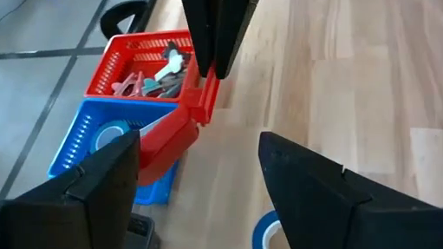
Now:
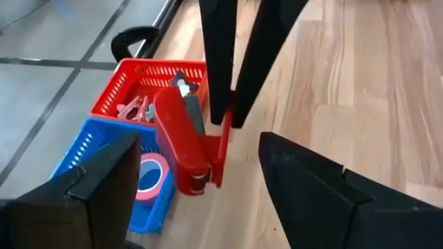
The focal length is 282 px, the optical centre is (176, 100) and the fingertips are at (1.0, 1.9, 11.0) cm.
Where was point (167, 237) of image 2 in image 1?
[174, 207]
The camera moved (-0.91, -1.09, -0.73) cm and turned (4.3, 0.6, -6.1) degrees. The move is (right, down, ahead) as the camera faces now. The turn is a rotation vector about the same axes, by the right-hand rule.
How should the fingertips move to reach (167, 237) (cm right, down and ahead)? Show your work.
In image 1: (174, 207)
Lens distortion: small
Without the rotation = (174, 207) rotated by (-4.3, -0.6, 6.1) degrees = (158, 231)
Disparity in x = 158 - 167 = -9 px, too small to triangulate
Estimated depth: about 31.3 cm
Right of the camera = (x - centre x) * depth / focal length = (167 - 176) * 31.3 / 282 = -1.0 cm
Down from the camera = (y - centre y) * depth / focal length = (237 - 100) * 31.3 / 282 = 15.2 cm
From the fingertips = (right, down, depth) - fingertips = (-1.0, 15.2, 31.3) - (1.0, 1.9, 11.0) = (-2.0, 13.3, 20.3) cm
Between the fingers? no
